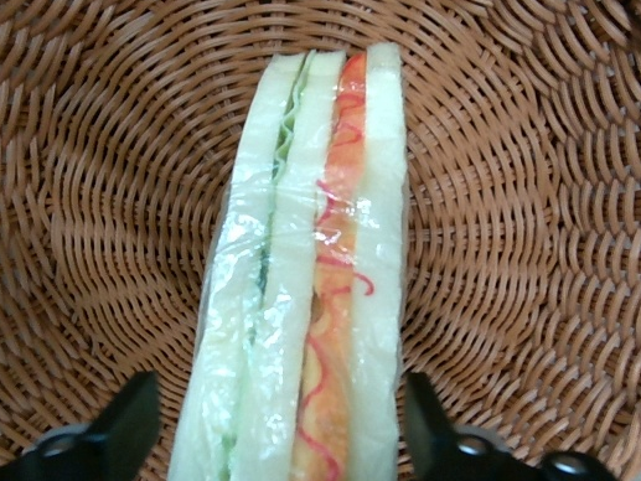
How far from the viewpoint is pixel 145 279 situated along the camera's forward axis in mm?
214

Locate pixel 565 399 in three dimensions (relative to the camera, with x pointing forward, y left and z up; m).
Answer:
(0.189, -0.096, -0.063)

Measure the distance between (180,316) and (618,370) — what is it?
0.581 feet

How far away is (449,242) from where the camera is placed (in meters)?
0.20

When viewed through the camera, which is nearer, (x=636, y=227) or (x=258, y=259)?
(x=258, y=259)

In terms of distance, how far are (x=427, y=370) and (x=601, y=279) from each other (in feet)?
0.27

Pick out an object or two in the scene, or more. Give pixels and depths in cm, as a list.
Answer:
- wrapped sandwich [304,300]: 12.0 cm

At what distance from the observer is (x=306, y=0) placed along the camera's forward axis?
178 mm

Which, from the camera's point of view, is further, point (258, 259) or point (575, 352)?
point (575, 352)

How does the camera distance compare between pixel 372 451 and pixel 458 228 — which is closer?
pixel 372 451

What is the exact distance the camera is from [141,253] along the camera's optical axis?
209mm

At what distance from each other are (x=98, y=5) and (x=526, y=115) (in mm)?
167

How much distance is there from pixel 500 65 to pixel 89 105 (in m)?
0.16

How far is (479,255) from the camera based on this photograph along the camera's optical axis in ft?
0.65

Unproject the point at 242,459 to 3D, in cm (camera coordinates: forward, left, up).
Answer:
(10.3, 1.7, -4.6)

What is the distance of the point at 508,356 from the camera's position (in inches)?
8.22

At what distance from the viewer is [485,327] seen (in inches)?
8.14

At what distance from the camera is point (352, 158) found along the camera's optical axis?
5.44 inches
